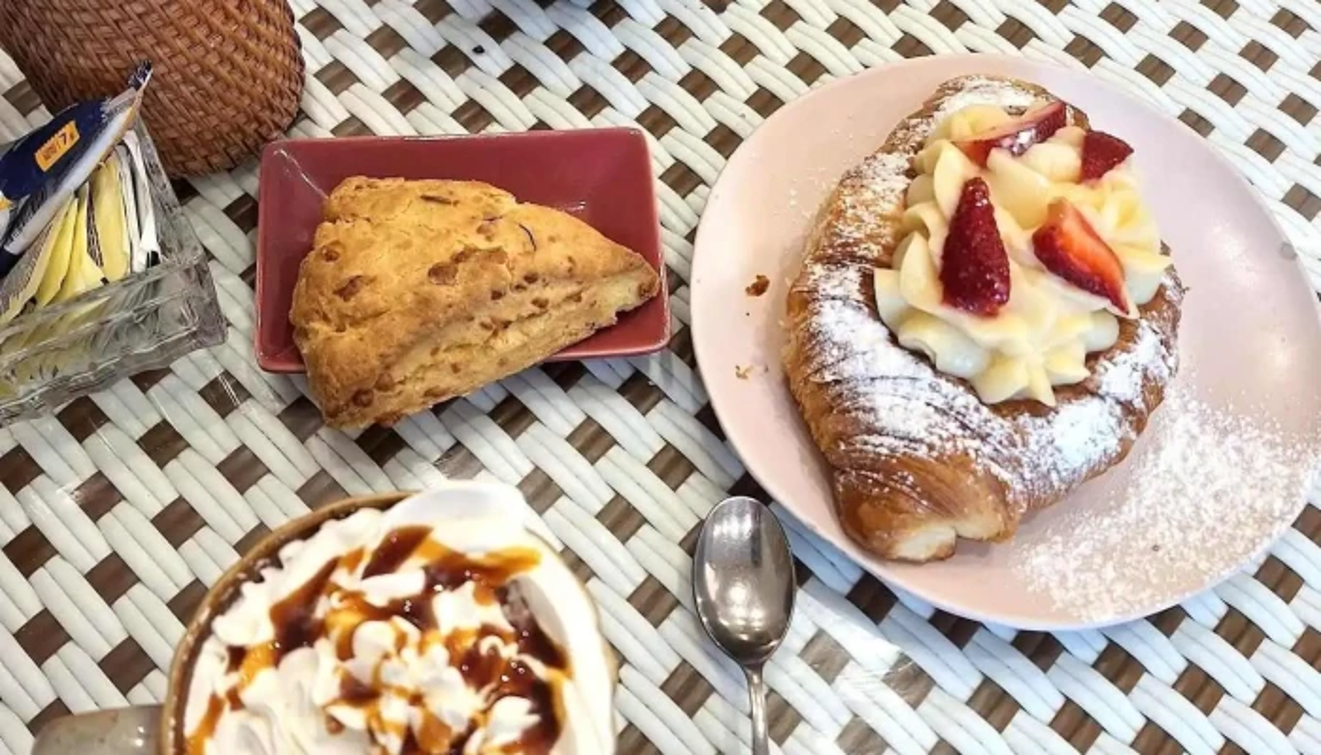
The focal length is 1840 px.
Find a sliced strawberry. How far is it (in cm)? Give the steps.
Location: (974, 255)
Endpoints: (972, 178), (976, 314)
Size in pixels = √((976 − 972)² + (314 − 178)²) = 136 px
Actual size ≈ 4.3 cm
Distance = focal length × actual size / size in pixels = 1840 × 4.3 / 136 = 58.2 cm
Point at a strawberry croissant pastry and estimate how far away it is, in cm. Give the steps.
Location: (978, 318)
Endpoints: (902, 555), (1050, 95)
Size in pixels = √((1050 − 902)² + (555 − 95)²) = 483 px
Actual size ≈ 15.7 cm
Distance = focal length × actual size / size in pixels = 1840 × 15.7 / 483 = 59.8 cm
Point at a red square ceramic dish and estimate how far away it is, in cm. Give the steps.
Location: (493, 159)
Endpoints: (259, 219), (655, 204)
Size in pixels = √((655 − 259)² + (219 − 204)²) = 396 px
Actual size ≈ 13.9 cm
Distance = focal length × actual size / size in pixels = 1840 × 13.9 / 396 = 64.6 cm
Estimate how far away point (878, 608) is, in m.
0.61
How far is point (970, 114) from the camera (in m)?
0.63
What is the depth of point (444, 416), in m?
0.63
